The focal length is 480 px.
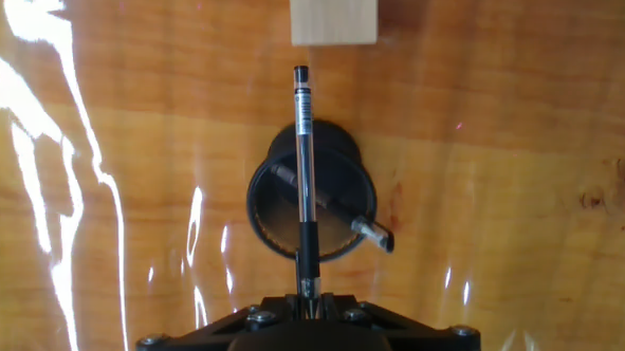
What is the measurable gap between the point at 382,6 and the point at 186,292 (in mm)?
314

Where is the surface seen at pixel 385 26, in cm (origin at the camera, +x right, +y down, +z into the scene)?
(5.8, -11.8, 38.0)

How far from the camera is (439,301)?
459mm

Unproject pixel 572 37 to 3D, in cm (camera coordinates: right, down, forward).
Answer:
(20.7, -11.0, 37.9)

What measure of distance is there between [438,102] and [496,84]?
48 millimetres

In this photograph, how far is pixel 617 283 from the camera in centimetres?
44.8

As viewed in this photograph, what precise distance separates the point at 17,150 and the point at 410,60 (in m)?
0.345

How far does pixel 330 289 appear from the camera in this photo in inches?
17.98

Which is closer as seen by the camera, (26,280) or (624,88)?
(624,88)

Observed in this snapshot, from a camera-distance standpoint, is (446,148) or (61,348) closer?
(446,148)

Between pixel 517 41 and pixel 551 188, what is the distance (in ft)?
0.435

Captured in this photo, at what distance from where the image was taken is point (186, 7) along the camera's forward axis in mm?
379

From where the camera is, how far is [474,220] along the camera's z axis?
1.412 feet

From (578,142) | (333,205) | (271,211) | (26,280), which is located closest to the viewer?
(333,205)

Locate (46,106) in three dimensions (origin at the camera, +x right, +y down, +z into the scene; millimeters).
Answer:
(-224, -58, 406)

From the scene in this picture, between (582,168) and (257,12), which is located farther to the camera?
(582,168)

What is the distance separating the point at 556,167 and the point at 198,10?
328 mm

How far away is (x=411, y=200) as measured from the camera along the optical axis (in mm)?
426

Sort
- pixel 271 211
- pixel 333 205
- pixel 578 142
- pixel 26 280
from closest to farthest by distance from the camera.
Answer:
pixel 333 205
pixel 271 211
pixel 578 142
pixel 26 280

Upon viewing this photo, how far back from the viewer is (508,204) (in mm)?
425

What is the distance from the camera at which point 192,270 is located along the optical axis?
454 millimetres

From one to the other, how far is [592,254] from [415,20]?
0.269 metres

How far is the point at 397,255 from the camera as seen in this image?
44.4 centimetres
